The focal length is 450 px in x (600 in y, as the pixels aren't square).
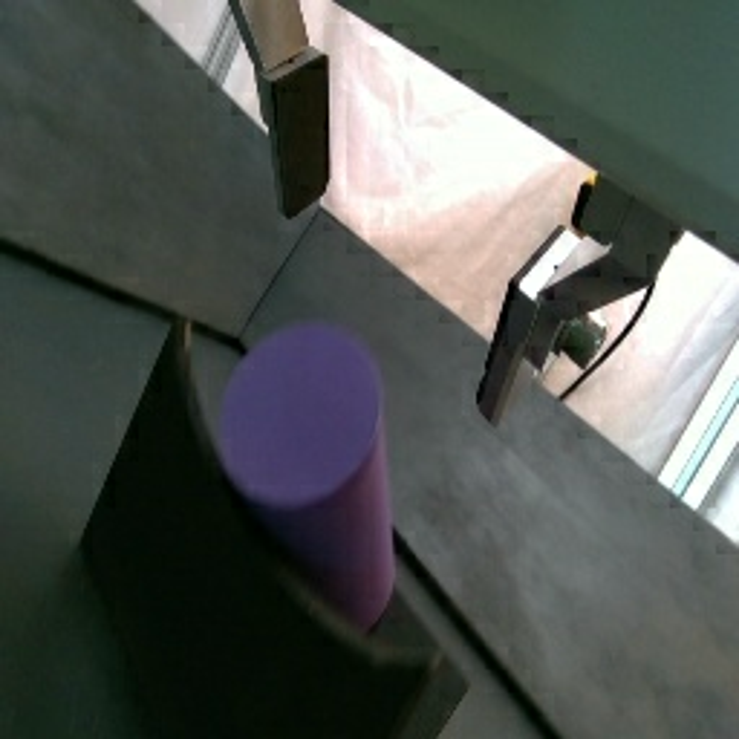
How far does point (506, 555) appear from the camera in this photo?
337mm

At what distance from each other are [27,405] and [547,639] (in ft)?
1.053

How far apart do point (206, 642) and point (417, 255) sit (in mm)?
528

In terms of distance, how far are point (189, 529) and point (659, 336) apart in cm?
51.2

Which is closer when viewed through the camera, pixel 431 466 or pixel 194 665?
pixel 194 665

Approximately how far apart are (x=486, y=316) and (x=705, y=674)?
347 millimetres

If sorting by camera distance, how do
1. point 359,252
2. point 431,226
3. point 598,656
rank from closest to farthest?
point 598,656
point 359,252
point 431,226

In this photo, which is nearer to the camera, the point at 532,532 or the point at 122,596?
the point at 122,596

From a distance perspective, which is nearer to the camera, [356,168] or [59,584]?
[59,584]

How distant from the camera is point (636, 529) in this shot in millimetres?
354

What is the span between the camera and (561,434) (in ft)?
1.329

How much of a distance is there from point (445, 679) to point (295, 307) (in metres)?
0.355

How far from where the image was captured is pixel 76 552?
6.42 inches

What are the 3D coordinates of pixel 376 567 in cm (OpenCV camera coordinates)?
(0.6, 5.4, 16.8)

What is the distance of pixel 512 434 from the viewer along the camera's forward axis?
1.320ft

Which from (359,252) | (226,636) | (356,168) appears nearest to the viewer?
(226,636)

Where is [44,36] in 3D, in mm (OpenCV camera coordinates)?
(-229, -183, 325)

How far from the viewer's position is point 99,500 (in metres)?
0.166

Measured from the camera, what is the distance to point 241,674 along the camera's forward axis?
0.122 meters

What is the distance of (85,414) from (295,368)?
145mm

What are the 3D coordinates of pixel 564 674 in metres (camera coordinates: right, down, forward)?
(0.133, 0.148, 0.293)

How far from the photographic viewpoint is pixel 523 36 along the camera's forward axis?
6.7cm

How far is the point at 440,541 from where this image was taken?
342 mm
